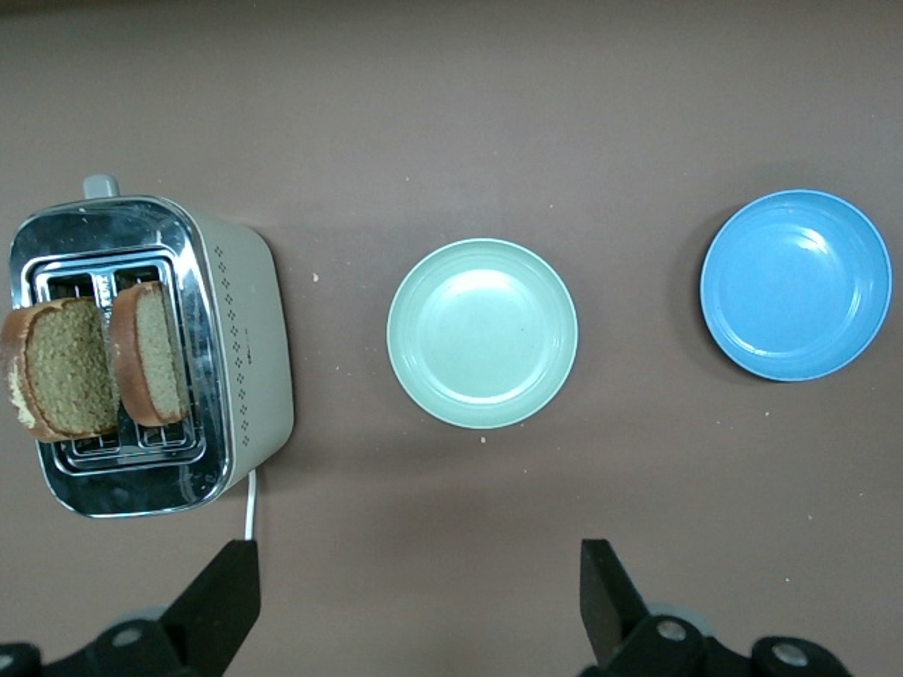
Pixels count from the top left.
Left/right offset of the toaster with respect to the end effector, in centimeters? Return JSON. Count left as positive. -> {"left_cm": 25.9}
Relative to the gripper's current aim, how far over and up or down is the pale green plate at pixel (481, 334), in centimeters? Return JSON. Count left and down as positive. -> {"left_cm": -3.7, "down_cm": -3.5}
How much up or down, in gripper terms, separates the jaws' aim from the slice at pixel (51, 342), in centimeters? Return JSON. Use signs: + is down. -> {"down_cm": -4.4}
Gripper vs the toaster in the camera picture: move up or move down to point straight at it? Return JSON. -> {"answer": "up"}
Would the hand remain short of the pale green plate following a 100 centimetres forward move along its axis? Return JSON. -> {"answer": false}
